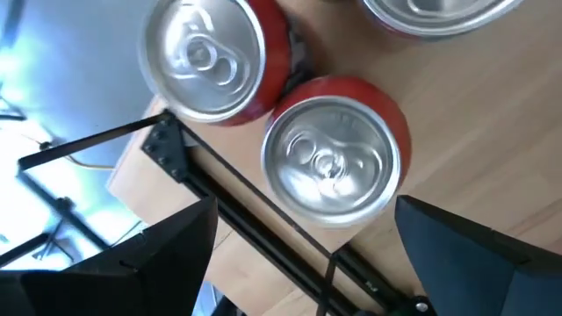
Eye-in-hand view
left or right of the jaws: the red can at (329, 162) Right
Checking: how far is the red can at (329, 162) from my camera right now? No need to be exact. 6 in
